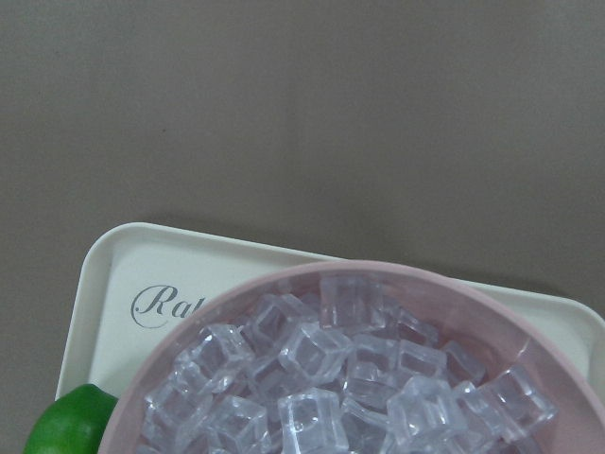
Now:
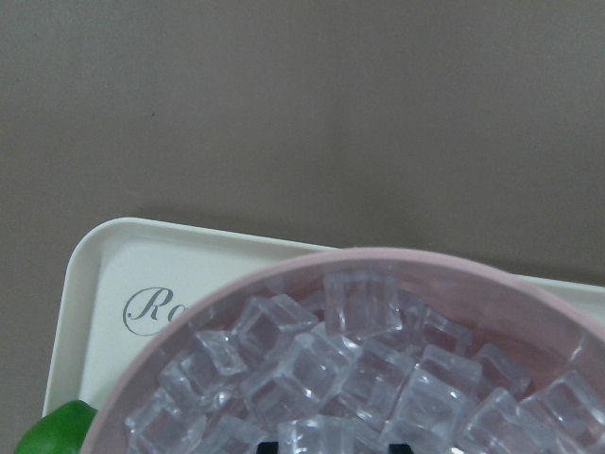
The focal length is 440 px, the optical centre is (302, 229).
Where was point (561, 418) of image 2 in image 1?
[506, 402]
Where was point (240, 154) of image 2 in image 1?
[241, 169]
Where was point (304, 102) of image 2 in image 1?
[300, 126]
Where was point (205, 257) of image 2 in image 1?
[207, 260]
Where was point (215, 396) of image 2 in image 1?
[220, 380]
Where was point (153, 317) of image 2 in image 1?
[158, 311]
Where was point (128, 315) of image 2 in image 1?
[135, 309]
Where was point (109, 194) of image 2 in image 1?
[121, 200]
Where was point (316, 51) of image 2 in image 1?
[311, 81]
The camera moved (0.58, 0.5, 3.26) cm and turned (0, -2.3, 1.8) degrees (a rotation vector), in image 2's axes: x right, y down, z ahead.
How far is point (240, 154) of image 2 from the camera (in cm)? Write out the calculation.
In image 1: (241, 169)
Lens distortion: small
Corrected for the turn = (241, 169) rotated by (0, 2.3, -1.8) degrees = (257, 171)
Disparity in x = 257 − 240 = 17 px
Pixels from centre = 257 − 302 = -45 px
Depth = (focal length × move right − pixels from centre × move ahead) / disparity = (440 × 0.58 − (-45) × 3.26) / 17 = (255.2 − (-146.7)) / 17 = 401.9 / 17 = 23.6 cm
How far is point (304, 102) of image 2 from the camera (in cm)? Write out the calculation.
In image 1: (300, 126)
Lens distortion: small
Corrected for the turn = (300, 126) rotated by (0, 2.3, -1.8) degrees = (314, 126)
Disparity in y = 126 − 102 = 24 px
Pixels from centre = 126 − 229 = -103 px
Depth = (focal length × move down − pixels from centre × move ahead) / disparity = (440 × 0.5 − (-103) × 3.26) / 24 = (220 − (-335.78)) / 24 = 555.78 / 24 = 23.2 cm
